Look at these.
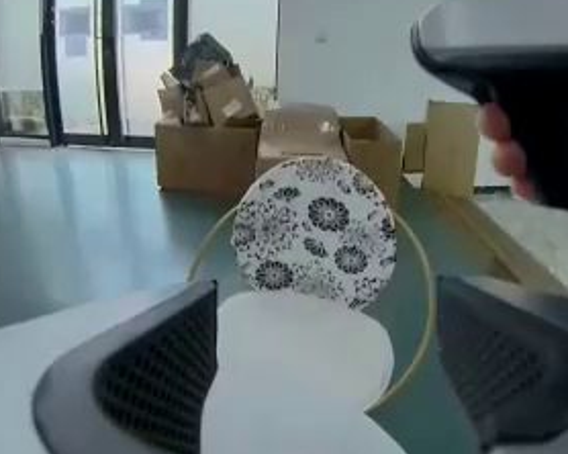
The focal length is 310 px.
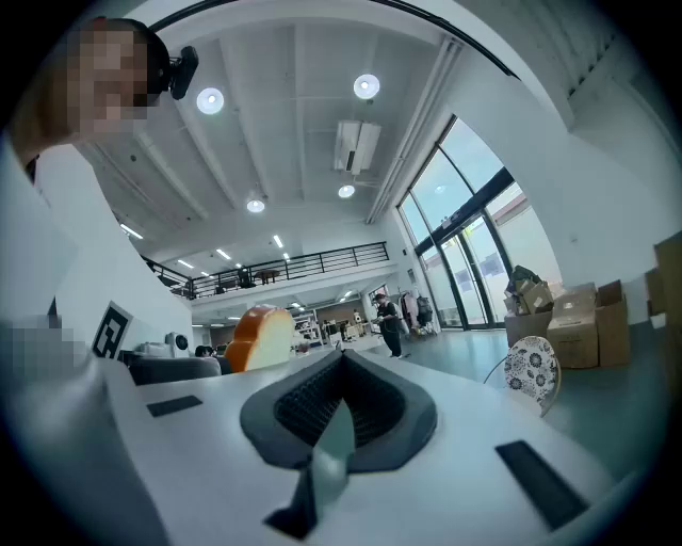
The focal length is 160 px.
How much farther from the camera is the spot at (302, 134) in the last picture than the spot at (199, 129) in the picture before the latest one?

4.6 feet.

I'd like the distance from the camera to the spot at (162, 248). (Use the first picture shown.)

5.8 feet.

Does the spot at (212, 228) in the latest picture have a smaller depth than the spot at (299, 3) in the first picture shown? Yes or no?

No.

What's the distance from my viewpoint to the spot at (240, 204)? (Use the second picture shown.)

18.1 feet.

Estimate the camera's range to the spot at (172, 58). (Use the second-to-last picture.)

8.6 feet.

